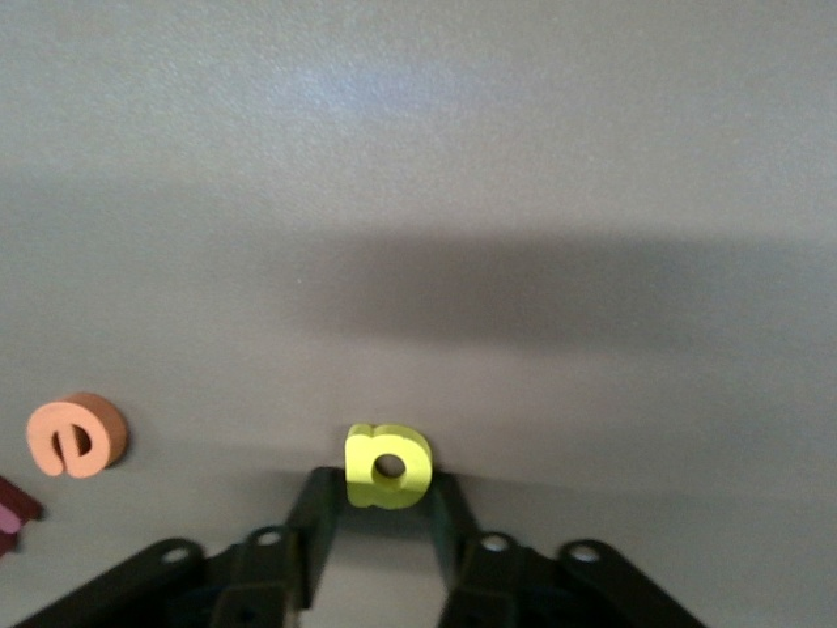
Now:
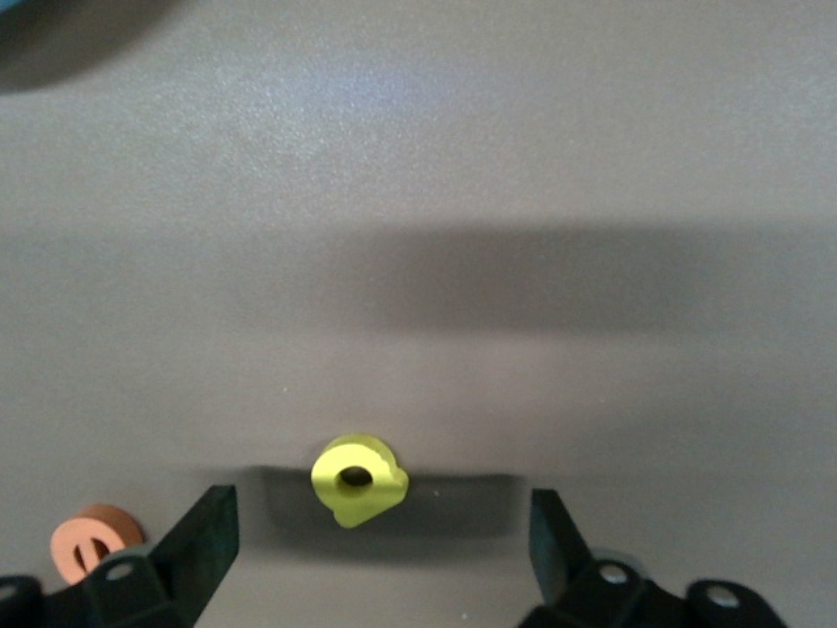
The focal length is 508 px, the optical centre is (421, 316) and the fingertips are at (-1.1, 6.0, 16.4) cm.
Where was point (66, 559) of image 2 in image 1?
[41, 444]
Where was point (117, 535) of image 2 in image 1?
[101, 426]
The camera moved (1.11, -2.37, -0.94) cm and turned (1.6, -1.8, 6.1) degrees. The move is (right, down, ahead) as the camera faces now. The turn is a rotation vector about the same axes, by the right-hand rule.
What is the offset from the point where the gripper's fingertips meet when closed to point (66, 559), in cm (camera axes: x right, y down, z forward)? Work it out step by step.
In image 1: (41, 444)
Lens distortion: small
Corrected for the turn = (41, 444) rotated by (-1.6, 1.8, -6.1) degrees = (78, 495)
Parallax in y = 495 − 559 = -64 px
Pixels from centre = 495 − 316 = 179 px
Depth = (focal length × move down − pixels from centre × move ahead) / parallax = (508 × (-2.37) − 179 × (-0.94)) / (-64) = (-1203.96 − (-168.26)) / (-64) = -1035.7 / (-64) = 16.2 cm
Right of the camera ≈ -11.5 cm
Down from the camera ≈ 7.8 cm
Offset = (right, down, depth) − fingertips = (-11.5, 7.8, 16.2) − (-1.1, 6.0, 16.4) = (-10.4, 1.8, -0.2) cm
Would closing now pinch that exact spot? no
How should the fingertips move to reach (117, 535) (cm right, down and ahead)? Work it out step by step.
In image 1: (101, 426)
Lens distortion: small
Corrected for the turn = (101, 426) rotated by (-1.6, 1.8, -6.1) degrees = (135, 471)
Parallax in y = 471 − 535 = -64 px
Pixels from centre = 471 − 316 = 155 px
Depth = (focal length × move down − pixels from centre × move ahead) / parallax = (508 × (-2.37) − 155 × (-0.94)) / (-64) = (-1203.96 − (-145.7)) / (-64) = -1058.26 / (-64) = 16.5 cm
Right of the camera ≈ -10.1 cm
Down from the camera ≈ 7.2 cm
Offset = (right, down, depth) − fingertips = (-10.1, 7.2, 16.5) − (-1.1, 6.0, 16.4) = (-9.0, 1.2, 0.1) cm
Would closing now pinch that exact spot? no
